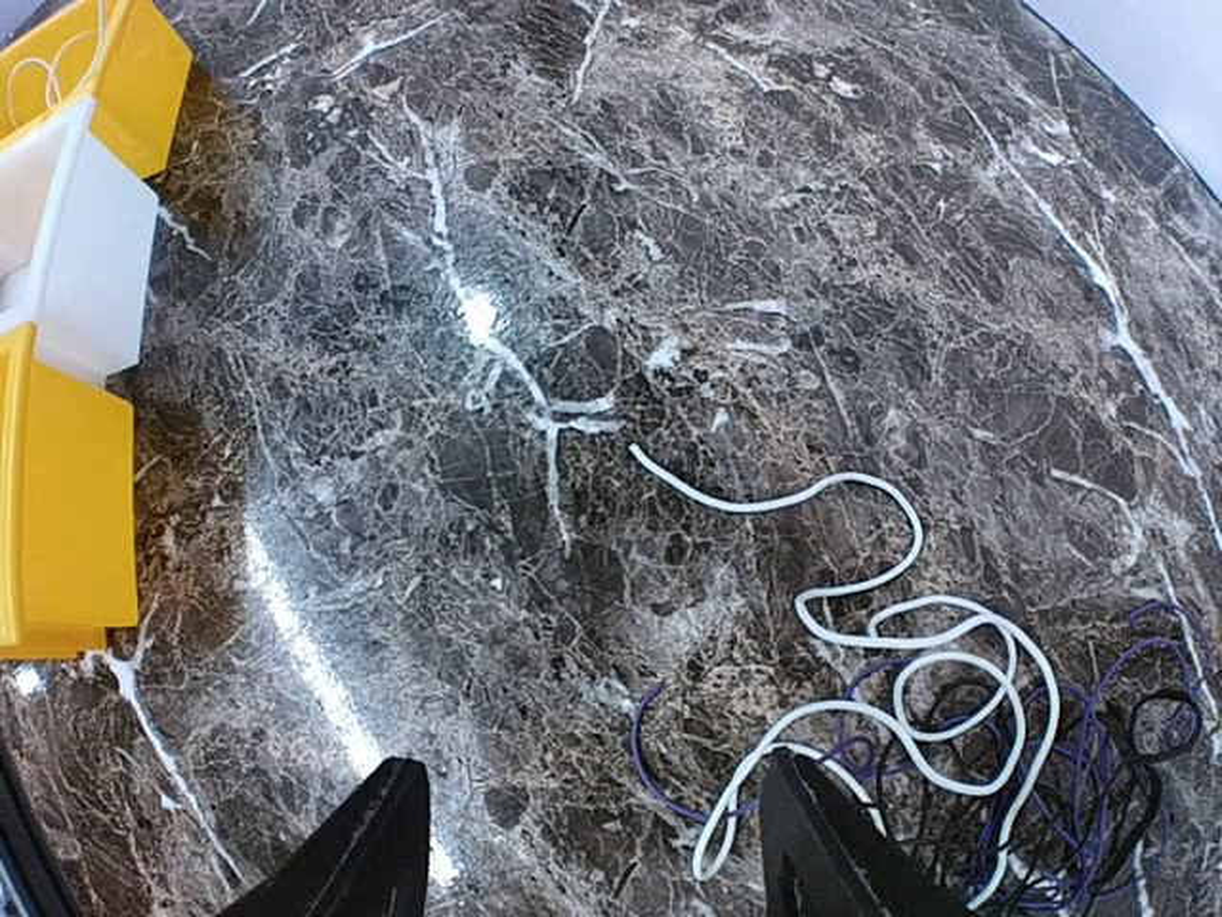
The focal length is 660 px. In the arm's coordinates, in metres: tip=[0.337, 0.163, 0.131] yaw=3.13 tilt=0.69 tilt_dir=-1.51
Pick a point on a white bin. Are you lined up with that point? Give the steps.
White bin: at (79, 214)
Going straight down, the gripper lands at: (619, 700)
Offset right in the picture ≈ -0.229 m
Offset up in the picture ≈ 0.182 m
Picture right, in the arm's axes = (cos(yaw), sin(yaw)) = (cos(3.13), sin(3.13)) = (-1.000, 0.012)
Picture up, in the arm's axes = (-sin(yaw), cos(yaw)) = (-0.012, -1.000)
Move = offset right · picture right + offset up · picture up = -0.229 · (-1.000, 0.012) + 0.182 · (-0.012, -1.000) = (0.227, -0.185) m
Goal = tip + move = (0.337, 0.163) + (0.227, -0.185) = (0.564, -0.022) m
Length of the move = √(0.227² + (-0.185)²) = 0.293 m
Lined up (within 0.02 m)? 0.293 ≥ 0.02, so no
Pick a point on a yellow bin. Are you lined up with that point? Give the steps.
Yellow bin: at (65, 430)
Going straight down, the gripper lands at: (619, 700)
Offset right in the picture ≈ -0.214 m
Offset up in the picture ≈ 0.088 m
Picture right, in the arm's axes = (cos(yaw), sin(yaw)) = (cos(3.13), sin(3.13)) = (-1.000, 0.012)
Picture up, in the arm's axes = (-sin(yaw), cos(yaw)) = (-0.012, -1.000)
Move = offset right · picture right + offset up · picture up = -0.214 · (-1.000, 0.012) + 0.088 · (-0.012, -1.000) = (0.213, -0.091) m
Goal = tip + move = (0.337, 0.163) + (0.213, -0.091) = (0.550, 0.072) m
Length of the move = √(0.213² + (-0.091)²) = 0.232 m
Lined up (within 0.02 m)? 0.232 ≥ 0.02, so no
